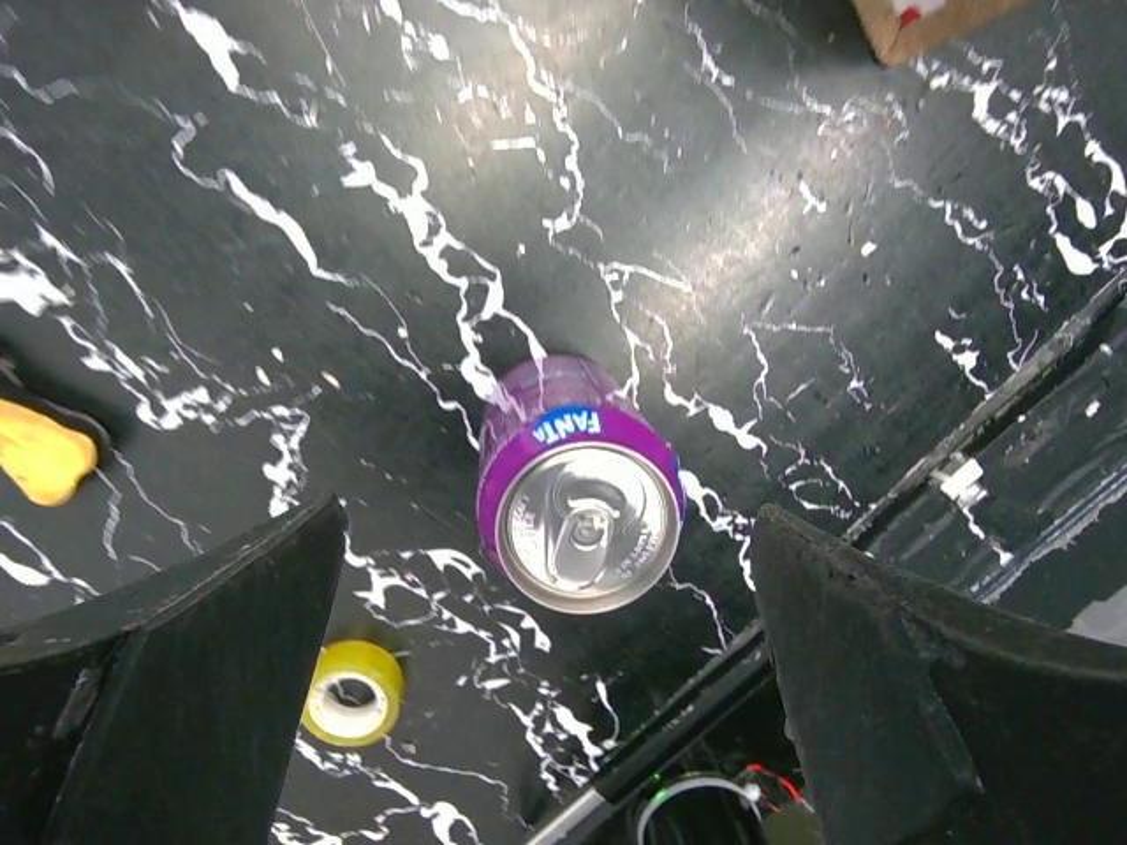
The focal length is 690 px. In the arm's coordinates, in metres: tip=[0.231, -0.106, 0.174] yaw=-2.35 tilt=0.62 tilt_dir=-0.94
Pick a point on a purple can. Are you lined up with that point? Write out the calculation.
Purple can: pixel (581, 497)
Where the gripper would land if it went straight down: (525, 443)
Offset right in the image ≈ 0.016 m
Offset up in the image ≈ -0.014 m
Image right, in the arm's axes = (cos(yaw), sin(yaw)) = (cos(-2.35), sin(-2.35)) = (-0.703, -0.711)
Image up, in the arm's axes = (-sin(yaw), cos(yaw)) = (0.711, -0.703)
Move = offset right × image right + offset up × image up = 0.016 × (-0.703, -0.711) + (-0.014) × (0.711, -0.703) = (-0.021, -0.002) m
New position = tip + move = (0.231, -0.106) + (-0.021, -0.002) = (0.210, -0.108) m
Distance to move = √((-0.021)² + (-0.002)²) = 0.021 m
Lined up (within 0.02 m)? 0.021 ≥ 0.02, so no
